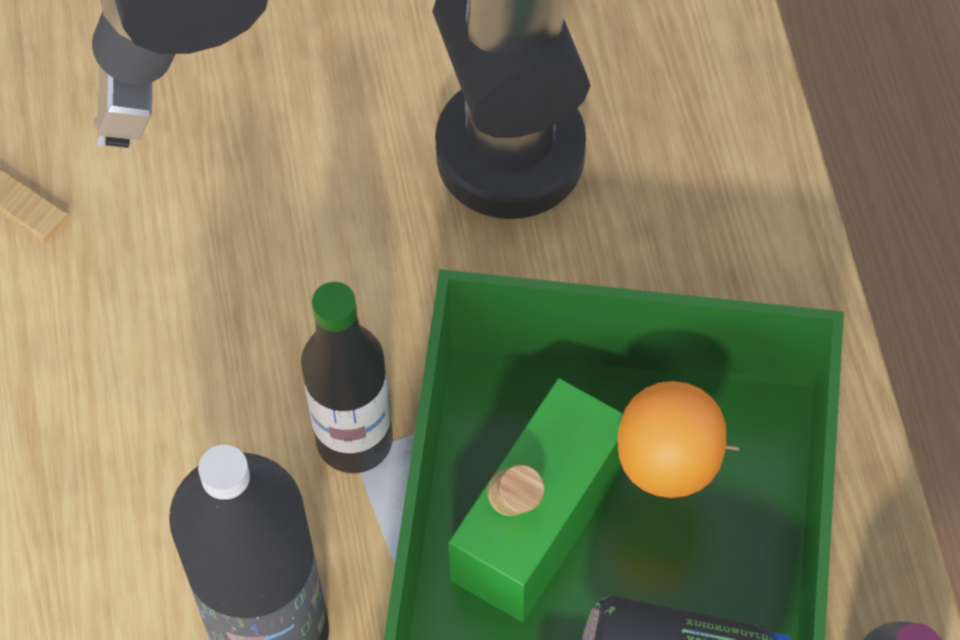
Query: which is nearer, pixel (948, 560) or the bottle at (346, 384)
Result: the bottle at (346, 384)
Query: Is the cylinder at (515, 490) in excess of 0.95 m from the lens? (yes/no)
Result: yes
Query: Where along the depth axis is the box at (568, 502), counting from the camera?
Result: ~1.62 m
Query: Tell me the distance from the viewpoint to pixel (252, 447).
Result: ~1.73 m
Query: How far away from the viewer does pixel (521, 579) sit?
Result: ~1.59 m
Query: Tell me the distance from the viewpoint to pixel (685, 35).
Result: ~1.90 m
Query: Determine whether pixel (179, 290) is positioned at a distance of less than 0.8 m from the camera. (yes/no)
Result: no
